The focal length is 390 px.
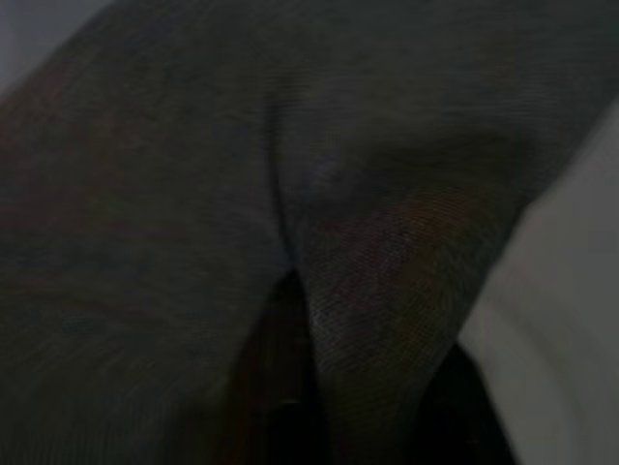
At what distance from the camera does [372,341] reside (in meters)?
0.065

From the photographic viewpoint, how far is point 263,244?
0.343 ft

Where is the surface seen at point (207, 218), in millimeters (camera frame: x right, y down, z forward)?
(-26, -2, 101)

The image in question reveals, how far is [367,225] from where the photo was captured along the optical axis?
0.082 m

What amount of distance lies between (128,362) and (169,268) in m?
0.024

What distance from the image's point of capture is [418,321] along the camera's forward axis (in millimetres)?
71

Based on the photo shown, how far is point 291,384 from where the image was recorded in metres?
0.062

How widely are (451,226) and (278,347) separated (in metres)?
0.040

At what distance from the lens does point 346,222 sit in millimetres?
86

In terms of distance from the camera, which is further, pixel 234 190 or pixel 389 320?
pixel 234 190

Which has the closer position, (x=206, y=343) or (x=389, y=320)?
(x=389, y=320)

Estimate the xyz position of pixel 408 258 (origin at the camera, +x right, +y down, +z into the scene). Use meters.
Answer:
(0.018, 0.005, 0.071)

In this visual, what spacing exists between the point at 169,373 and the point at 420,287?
0.215 ft

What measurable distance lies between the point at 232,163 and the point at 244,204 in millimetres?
11

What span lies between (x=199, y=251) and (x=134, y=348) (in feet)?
0.092

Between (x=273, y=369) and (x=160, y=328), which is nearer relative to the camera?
(x=273, y=369)

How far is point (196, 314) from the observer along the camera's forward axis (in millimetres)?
98

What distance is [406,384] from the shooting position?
6.3 cm

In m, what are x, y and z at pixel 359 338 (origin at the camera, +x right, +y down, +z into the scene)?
(0.008, 0.018, 0.065)

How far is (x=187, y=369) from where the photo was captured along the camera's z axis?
0.097 m
